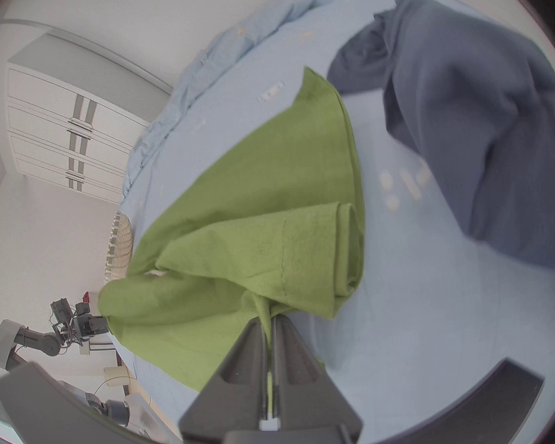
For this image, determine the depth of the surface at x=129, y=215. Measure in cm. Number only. 63.9
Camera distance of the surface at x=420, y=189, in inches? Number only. 4.2
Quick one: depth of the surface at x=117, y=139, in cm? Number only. 99.8
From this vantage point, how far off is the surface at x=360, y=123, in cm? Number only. 14.7
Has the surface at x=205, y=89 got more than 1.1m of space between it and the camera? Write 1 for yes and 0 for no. 0
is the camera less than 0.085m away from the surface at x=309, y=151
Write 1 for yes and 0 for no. 0
